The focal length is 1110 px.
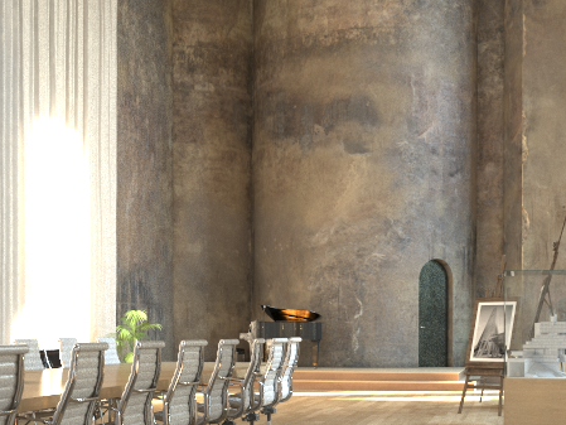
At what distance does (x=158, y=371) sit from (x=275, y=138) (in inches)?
723

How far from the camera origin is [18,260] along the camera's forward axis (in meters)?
16.2

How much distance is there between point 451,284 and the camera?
23.9 metres

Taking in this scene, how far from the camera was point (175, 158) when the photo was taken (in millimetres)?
24592

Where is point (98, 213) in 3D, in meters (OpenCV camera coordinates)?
(-3.25, 0.03, 19.50)

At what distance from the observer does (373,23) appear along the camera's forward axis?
23772 mm

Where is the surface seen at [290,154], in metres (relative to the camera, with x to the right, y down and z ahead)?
(0.15, -1.22, 24.16)

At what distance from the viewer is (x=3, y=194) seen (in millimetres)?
15840

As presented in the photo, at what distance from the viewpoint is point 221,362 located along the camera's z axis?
773cm

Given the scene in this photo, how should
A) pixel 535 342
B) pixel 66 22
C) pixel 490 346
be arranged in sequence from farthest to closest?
pixel 535 342
pixel 66 22
pixel 490 346

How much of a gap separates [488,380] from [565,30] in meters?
9.25

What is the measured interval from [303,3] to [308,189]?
396 cm

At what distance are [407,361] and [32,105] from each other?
10.1 metres

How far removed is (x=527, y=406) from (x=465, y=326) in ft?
51.8

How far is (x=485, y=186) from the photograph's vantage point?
81.5 ft

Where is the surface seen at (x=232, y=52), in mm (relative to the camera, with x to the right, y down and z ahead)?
(-1159, -3564, 25555)

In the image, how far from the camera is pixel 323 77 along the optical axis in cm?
2389

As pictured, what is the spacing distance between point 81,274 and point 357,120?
7.52 meters

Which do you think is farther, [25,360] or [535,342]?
[535,342]

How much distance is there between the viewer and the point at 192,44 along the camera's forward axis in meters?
25.0

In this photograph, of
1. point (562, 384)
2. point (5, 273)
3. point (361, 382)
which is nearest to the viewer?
point (562, 384)

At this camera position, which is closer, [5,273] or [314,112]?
[5,273]

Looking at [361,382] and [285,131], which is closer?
[361,382]
